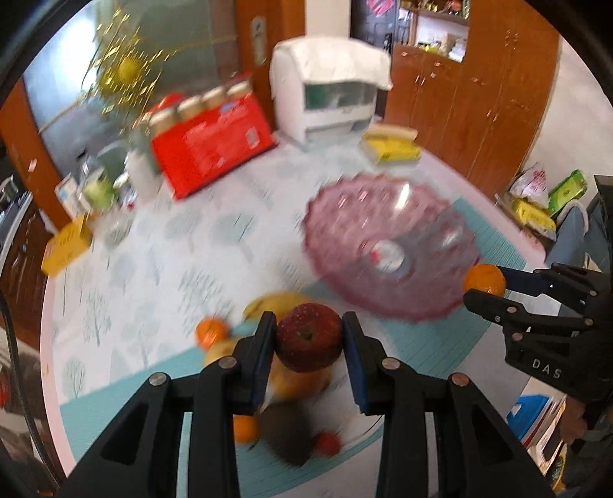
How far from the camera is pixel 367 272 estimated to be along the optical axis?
0.352m

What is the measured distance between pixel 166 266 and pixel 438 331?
1.487ft

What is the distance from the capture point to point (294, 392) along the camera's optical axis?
214 millimetres

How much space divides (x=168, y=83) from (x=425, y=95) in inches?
77.61

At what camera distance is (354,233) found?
38.6cm

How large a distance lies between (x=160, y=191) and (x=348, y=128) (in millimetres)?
530

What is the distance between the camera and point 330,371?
27.2cm

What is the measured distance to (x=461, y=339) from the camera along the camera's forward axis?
28.2 centimetres

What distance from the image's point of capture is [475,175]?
4.730 feet

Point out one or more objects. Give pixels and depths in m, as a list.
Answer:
- small dark red apple [308, 337]: 0.099 m

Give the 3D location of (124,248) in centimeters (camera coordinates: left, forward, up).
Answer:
(38.1, 39.1, 2.4)

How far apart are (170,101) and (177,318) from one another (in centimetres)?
44.8

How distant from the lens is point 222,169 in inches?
18.83

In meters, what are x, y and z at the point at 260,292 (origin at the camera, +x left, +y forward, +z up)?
(0.065, 0.339, -0.047)

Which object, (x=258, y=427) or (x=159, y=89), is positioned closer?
(x=258, y=427)

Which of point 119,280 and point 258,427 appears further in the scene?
point 119,280

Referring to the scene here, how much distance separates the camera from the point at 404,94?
162.2 cm

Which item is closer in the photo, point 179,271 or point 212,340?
point 212,340
